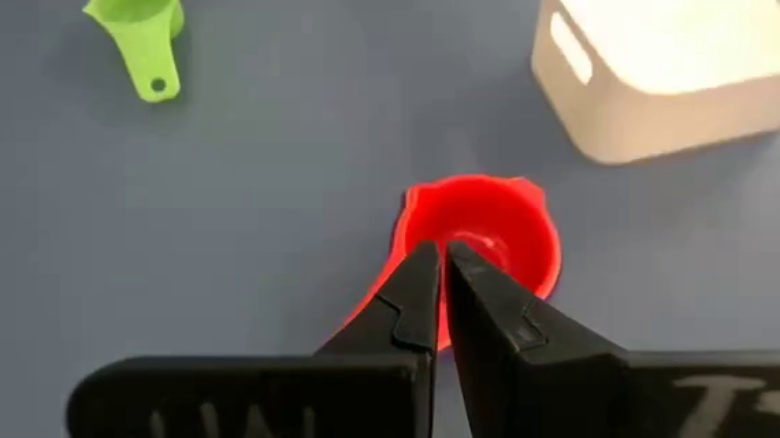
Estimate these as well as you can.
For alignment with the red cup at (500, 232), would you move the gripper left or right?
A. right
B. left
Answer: A
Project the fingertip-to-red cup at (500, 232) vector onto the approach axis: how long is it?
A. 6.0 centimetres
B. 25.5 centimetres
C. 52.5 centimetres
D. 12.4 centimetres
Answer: D
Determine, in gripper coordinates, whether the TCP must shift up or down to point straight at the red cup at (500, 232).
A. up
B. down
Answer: B
